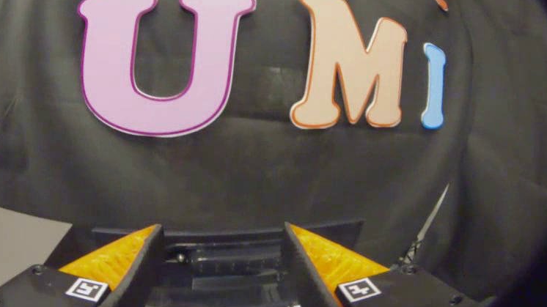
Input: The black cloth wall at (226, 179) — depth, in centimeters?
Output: Close to 45.6 centimeters.
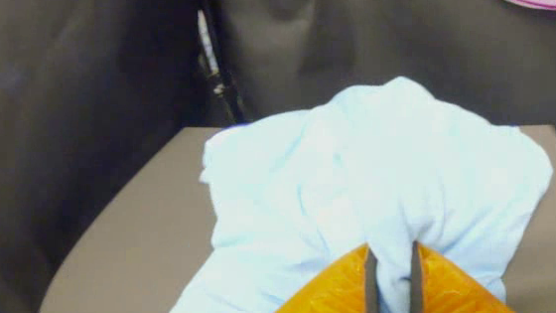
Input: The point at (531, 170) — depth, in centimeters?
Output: Close to 15.6 centimeters.
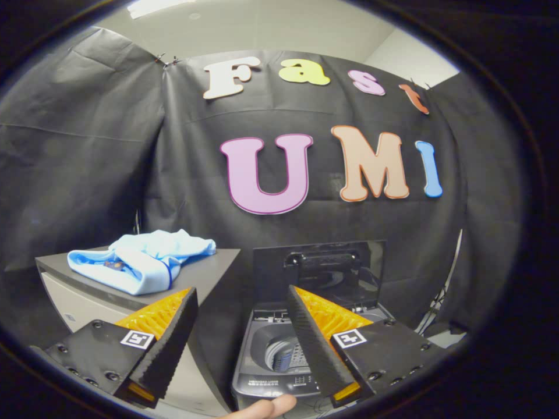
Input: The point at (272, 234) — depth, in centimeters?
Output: Close to 65.3 centimeters.
